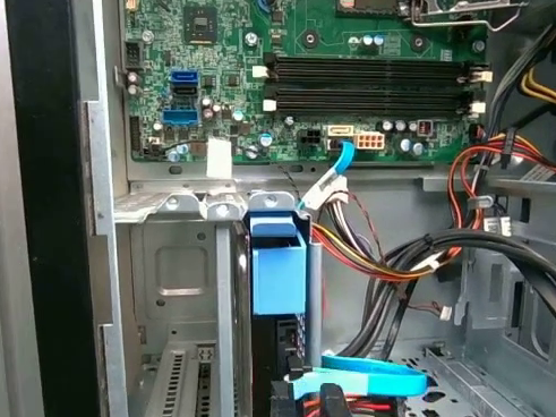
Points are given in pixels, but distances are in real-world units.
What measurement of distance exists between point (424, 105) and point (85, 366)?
0.266 m

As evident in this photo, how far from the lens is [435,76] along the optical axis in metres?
0.314

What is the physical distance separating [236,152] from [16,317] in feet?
0.653

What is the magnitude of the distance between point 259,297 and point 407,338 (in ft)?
0.731

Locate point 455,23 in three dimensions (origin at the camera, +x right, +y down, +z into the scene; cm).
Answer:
(11.9, -12.3, 30.6)

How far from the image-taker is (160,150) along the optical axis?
0.978 ft

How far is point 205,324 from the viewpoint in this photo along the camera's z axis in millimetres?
330

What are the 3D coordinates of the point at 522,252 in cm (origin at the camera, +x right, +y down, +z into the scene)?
(13.7, 2.5, 25.0)

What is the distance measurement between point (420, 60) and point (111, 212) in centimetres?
24.7

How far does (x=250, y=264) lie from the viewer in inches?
6.85

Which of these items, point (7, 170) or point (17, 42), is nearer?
point (17, 42)

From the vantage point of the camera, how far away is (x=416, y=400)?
0.284m

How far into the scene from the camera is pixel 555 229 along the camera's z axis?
0.257 metres

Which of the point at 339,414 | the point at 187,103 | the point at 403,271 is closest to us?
the point at 339,414

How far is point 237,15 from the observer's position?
29.9 centimetres

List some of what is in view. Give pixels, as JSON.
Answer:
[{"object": "light-blue data cable", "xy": [361, 379]}]

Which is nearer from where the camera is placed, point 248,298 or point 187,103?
point 248,298

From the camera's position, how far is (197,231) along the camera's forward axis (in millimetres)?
323
